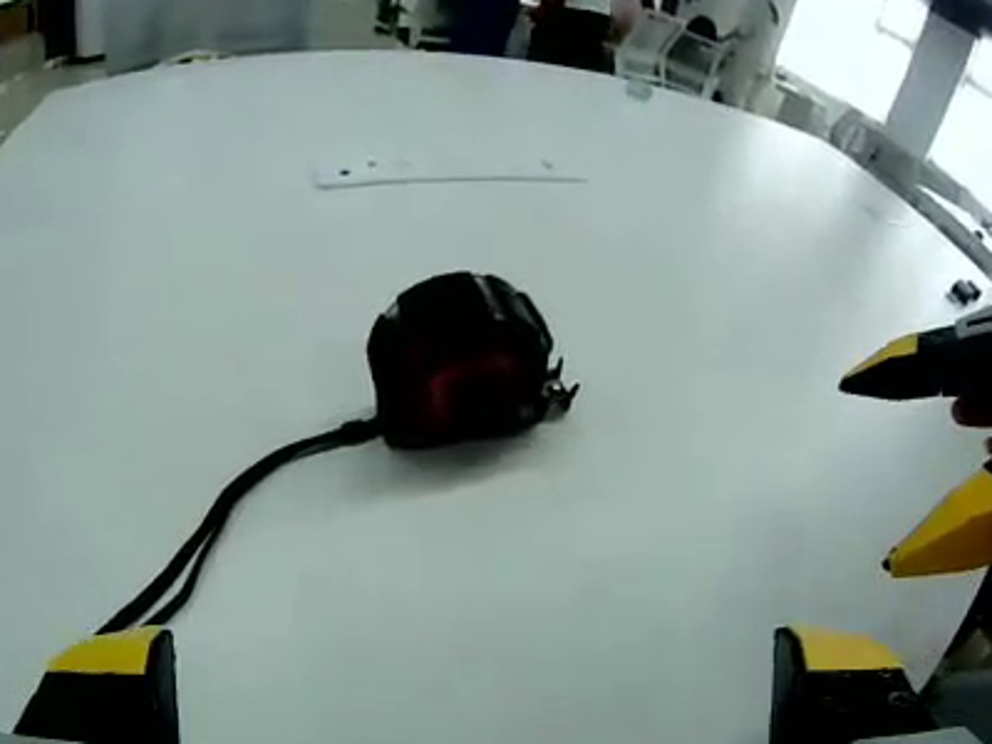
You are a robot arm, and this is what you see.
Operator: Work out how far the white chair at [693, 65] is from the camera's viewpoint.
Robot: 126.6 in
